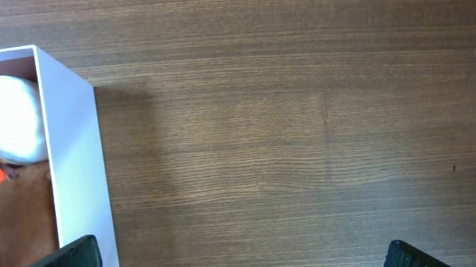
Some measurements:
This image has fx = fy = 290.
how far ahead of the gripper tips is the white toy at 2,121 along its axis 13.3 centimetres
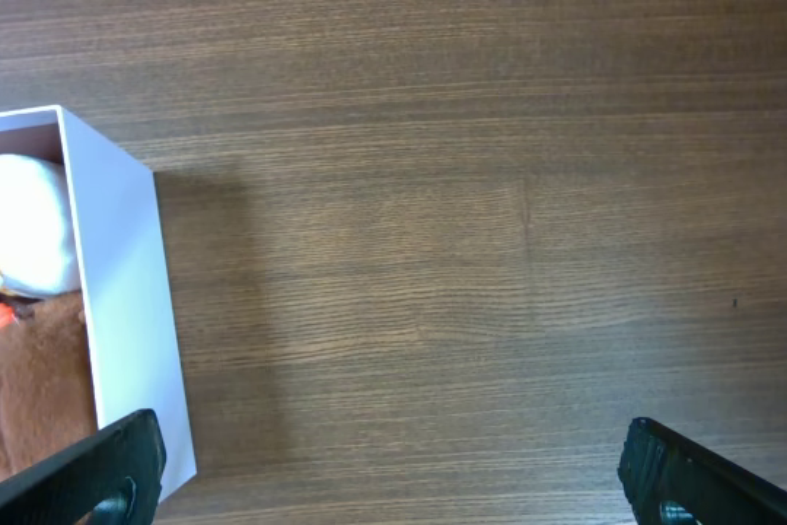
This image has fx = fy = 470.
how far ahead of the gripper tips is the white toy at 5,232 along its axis 13.3 centimetres
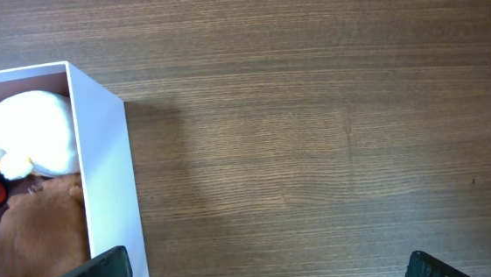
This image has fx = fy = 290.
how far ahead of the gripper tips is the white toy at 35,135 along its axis 13.3 centimetres
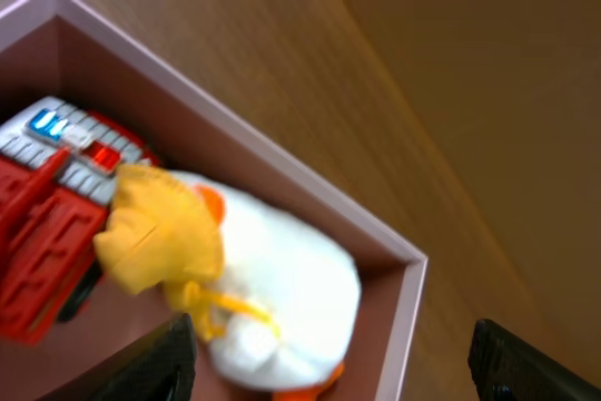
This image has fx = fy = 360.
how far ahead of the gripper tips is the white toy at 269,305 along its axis 4.9 centimetres
